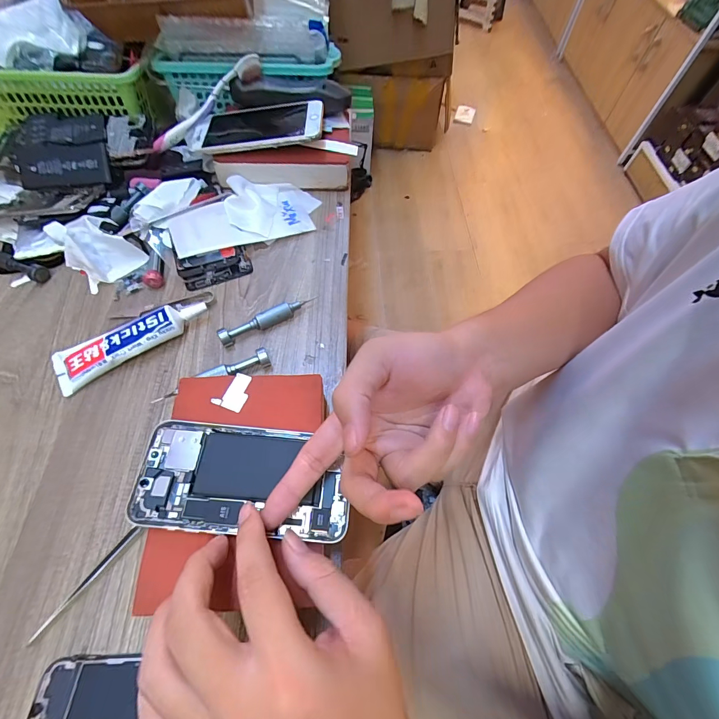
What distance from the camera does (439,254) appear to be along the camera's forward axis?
1.426 m

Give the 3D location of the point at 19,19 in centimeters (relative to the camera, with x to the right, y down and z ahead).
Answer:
(-39.4, -39.4, 42.5)

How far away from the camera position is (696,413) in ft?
0.747

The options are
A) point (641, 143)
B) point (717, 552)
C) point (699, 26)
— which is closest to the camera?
point (717, 552)

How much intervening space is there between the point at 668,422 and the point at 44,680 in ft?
1.440

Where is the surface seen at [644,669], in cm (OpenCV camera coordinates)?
(18.7, 20.3, 24.1)

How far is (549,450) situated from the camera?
334 millimetres

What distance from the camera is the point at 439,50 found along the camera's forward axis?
4.446 feet

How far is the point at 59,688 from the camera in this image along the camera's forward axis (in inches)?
9.13

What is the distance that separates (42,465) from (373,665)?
0.969ft

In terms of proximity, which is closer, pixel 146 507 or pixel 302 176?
pixel 146 507

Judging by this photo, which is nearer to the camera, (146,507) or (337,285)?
(146,507)

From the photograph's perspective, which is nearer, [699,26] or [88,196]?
[88,196]

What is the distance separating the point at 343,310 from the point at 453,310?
979mm

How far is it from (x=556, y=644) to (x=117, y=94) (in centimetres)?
76.0

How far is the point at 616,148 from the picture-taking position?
1.678 meters

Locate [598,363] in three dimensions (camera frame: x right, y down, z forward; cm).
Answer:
(19.2, 0.3, 29.5)

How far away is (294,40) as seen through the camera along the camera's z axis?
0.431m

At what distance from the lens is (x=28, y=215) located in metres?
0.389

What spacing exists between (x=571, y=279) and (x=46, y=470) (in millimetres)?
488

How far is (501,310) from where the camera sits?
1.006ft

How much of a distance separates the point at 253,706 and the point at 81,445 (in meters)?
0.251

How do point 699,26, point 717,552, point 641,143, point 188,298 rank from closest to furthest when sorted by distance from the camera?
point 717,552 < point 188,298 < point 699,26 < point 641,143
